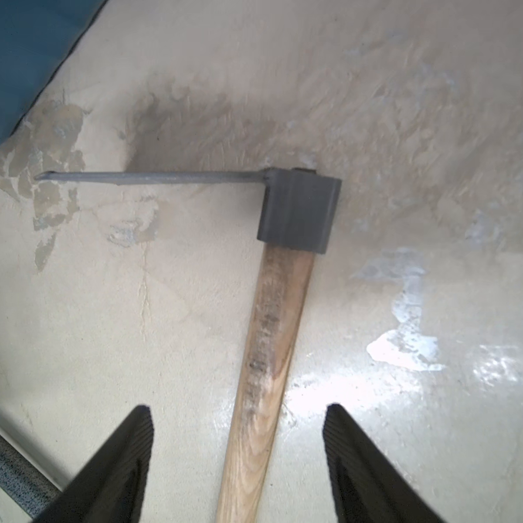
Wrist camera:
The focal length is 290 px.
remaining gripper advance to the wooden-handled hoe at (270, 344)? Report lengths in meters.
0.049
quick check: the wooden-handled hoe at (270, 344) left or right of the tool tip
right
